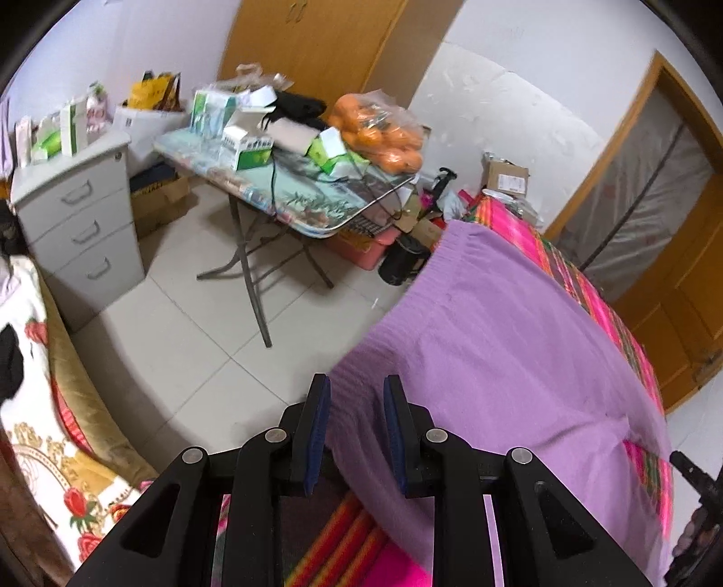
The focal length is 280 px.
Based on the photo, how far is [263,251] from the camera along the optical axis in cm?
115.8

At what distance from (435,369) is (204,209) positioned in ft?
4.75

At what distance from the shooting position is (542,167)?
101.9 centimetres

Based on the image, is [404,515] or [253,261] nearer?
[404,515]

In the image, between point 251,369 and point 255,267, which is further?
point 255,267

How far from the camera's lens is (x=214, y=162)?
0.47m

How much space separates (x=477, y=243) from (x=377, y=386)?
237mm

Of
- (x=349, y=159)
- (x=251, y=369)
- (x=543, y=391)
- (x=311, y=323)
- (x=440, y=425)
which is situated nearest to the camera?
(x=440, y=425)

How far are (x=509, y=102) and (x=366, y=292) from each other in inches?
46.83

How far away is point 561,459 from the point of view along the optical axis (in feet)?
0.50

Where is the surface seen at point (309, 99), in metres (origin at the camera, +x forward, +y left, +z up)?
(0.591, 0.137, 0.575)

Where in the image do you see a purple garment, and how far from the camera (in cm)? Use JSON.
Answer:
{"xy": [497, 361], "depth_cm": 19.5}

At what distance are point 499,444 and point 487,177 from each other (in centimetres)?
130.7

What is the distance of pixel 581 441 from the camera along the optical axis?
6.68 inches

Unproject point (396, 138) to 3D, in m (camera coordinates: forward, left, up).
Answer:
(0.667, -0.102, 0.480)

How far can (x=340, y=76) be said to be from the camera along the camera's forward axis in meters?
0.72

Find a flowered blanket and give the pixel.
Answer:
(41, 407)

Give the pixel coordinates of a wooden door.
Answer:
(689, 293)

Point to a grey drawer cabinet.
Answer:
[82, 217]

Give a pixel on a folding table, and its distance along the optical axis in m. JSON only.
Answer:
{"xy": [289, 199], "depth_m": 0.470}

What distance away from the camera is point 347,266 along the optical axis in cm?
129.5

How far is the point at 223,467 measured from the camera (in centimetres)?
6.6
